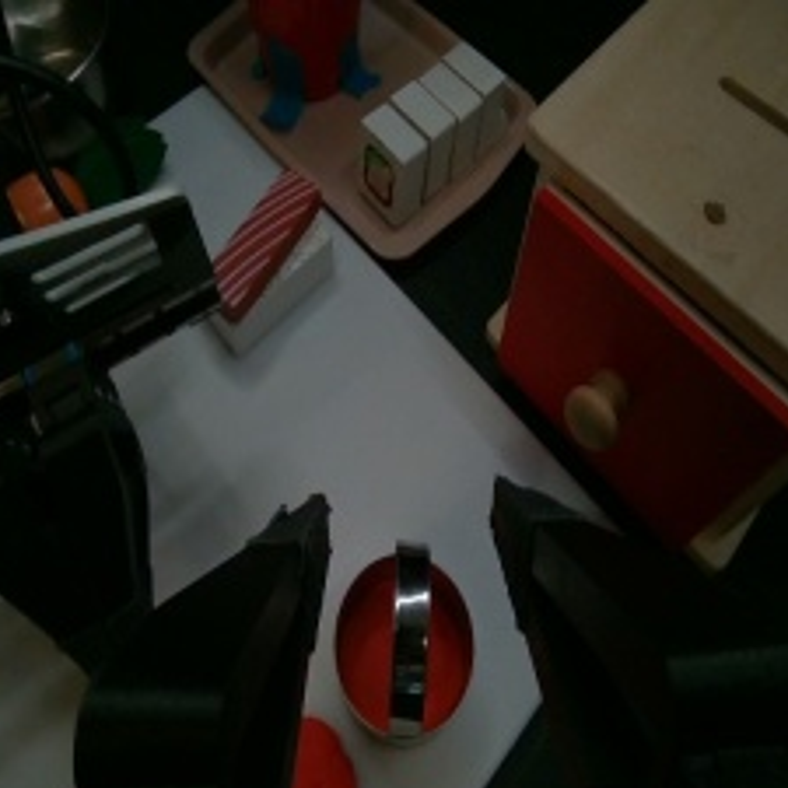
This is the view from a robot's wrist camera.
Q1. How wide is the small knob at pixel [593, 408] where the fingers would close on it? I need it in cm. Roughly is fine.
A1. The small knob at pixel [593, 408] measures 2 cm across.

